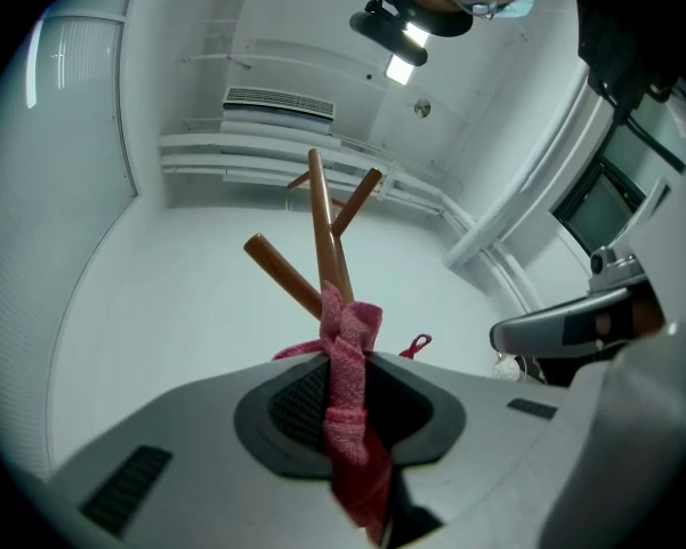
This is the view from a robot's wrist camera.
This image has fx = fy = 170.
Ranking the cloth at (x=349, y=401) and the pole at (x=322, y=235) by distance from the camera, which comes out farther?
a) the pole b) the cloth
a
Which one is less deep in the scene, point (x=282, y=216) or point (x=229, y=233)?
a) point (x=282, y=216) b) point (x=229, y=233)
b
Point (x=450, y=293) nearer to the lens than point (x=273, y=139)?
a) Yes b) No
b
Determine whether point (x=390, y=145) or point (x=292, y=208) is closer to the camera.
a) point (x=390, y=145) b) point (x=292, y=208)
b
What distance separates point (x=390, y=277) from the camera?
a) 119.0 centimeters b) 14.0 centimeters c) 58.2 centimeters d) 28.5 centimeters
a
Please compute the straight-line distance between point (x=292, y=208) and point (x=273, y=139).
a) 85.0 centimeters b) 52.8 centimeters c) 137.0 centimeters d) 32.7 centimeters
b
